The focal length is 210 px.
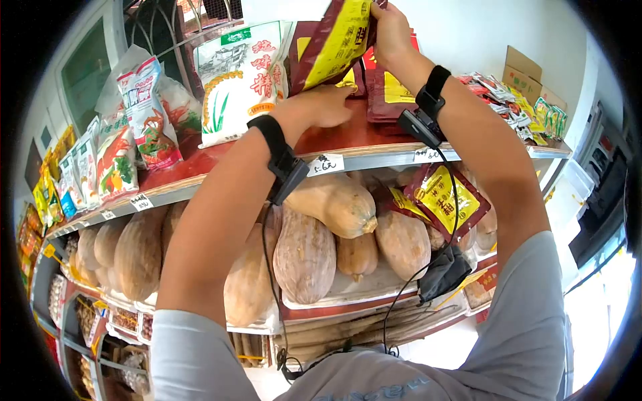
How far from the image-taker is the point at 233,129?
30.4 centimetres

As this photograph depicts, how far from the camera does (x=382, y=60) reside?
0.220 metres

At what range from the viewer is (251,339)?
0.714 meters

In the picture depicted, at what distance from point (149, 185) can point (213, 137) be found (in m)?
0.166

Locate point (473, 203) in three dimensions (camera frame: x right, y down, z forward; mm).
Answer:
(401, -10, 468)

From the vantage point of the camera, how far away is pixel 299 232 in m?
0.458

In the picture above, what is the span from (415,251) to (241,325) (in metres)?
0.444

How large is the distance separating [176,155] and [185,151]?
0.029 m

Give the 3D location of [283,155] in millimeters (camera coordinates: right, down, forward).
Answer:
(-48, -56, 213)

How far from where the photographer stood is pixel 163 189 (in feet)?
0.913

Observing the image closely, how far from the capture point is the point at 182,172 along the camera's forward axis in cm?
28.7

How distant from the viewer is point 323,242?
1.551ft

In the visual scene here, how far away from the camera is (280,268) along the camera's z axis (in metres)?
0.435

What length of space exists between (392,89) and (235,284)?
1.735ft

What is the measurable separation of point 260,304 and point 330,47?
49.9 cm

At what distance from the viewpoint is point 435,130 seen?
0.240 m

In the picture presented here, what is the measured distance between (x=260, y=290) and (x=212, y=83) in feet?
1.437

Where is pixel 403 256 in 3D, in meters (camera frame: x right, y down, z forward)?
(0.173, 0.114, 0.446)

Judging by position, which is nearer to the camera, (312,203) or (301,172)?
(301,172)
